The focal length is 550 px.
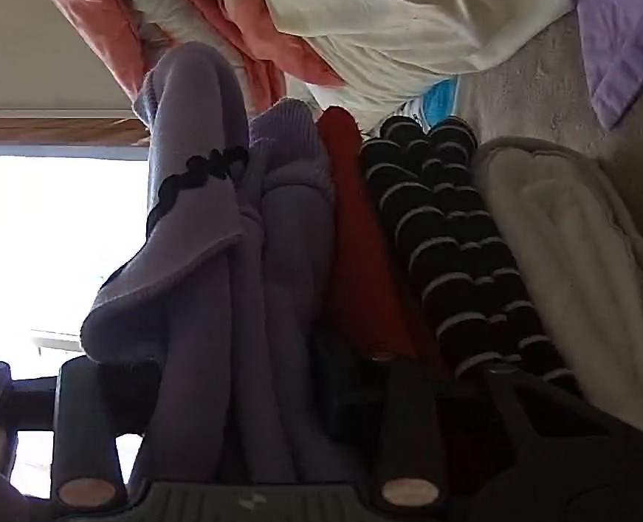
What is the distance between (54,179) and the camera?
5.408 ft

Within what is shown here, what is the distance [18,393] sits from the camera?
8.1cm

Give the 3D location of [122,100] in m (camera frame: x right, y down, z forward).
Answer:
(-0.573, -0.463, 1.470)

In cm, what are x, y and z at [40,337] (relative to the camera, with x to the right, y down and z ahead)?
(-99.7, 29.5, 178.9)

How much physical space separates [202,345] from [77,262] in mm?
1823

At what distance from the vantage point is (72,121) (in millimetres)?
1482

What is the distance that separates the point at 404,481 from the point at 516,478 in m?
0.014

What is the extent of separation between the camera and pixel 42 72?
142.9 cm

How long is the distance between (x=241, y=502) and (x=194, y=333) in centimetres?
4.2

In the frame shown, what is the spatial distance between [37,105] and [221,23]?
129.8 cm

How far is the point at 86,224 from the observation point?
66.79 inches

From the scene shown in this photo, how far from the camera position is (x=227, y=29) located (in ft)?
1.484

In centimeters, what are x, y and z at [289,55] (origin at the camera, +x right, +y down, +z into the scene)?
(-2.3, -16.4, 42.0)

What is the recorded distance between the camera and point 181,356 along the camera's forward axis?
0.091 m

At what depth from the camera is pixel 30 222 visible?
168.6 cm

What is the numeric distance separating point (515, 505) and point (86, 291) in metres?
1.895

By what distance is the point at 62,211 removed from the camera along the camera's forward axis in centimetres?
168.1

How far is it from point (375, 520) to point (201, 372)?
0.147ft
